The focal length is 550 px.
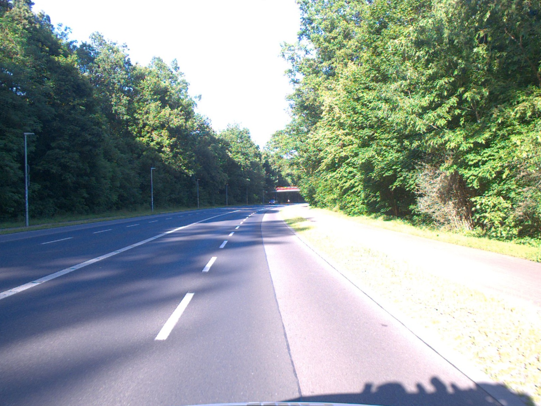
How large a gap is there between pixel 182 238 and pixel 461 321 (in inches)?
657

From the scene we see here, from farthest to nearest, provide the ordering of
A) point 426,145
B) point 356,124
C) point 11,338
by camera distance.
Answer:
1. point 356,124
2. point 426,145
3. point 11,338

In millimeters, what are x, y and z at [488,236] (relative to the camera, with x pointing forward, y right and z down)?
(21326, 8429, 1233)

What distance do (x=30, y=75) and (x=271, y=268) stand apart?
88.5 ft

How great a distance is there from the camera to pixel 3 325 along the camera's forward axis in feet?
22.5

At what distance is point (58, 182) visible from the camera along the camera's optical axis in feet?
150

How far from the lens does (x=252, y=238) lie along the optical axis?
2365 centimetres

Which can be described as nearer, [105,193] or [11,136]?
[11,136]

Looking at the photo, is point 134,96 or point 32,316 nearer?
point 32,316

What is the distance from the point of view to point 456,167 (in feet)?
66.8

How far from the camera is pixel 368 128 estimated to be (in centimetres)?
3240

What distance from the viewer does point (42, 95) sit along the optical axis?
36080 millimetres

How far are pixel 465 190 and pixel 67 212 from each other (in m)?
35.9

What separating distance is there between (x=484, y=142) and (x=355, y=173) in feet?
87.2

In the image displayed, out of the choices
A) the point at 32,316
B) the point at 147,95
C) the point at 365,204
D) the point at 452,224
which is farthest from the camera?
the point at 147,95

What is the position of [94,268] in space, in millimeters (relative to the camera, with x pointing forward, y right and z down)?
(12723, -4113, 1461)

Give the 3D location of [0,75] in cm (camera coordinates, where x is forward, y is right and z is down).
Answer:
(3229, -1614, -727)

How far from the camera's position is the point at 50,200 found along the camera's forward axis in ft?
140

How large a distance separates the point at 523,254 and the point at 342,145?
31819 millimetres

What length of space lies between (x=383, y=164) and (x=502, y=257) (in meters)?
13.3

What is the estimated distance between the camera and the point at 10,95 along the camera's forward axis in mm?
34215

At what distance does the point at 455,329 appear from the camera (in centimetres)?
686

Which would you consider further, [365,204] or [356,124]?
[365,204]
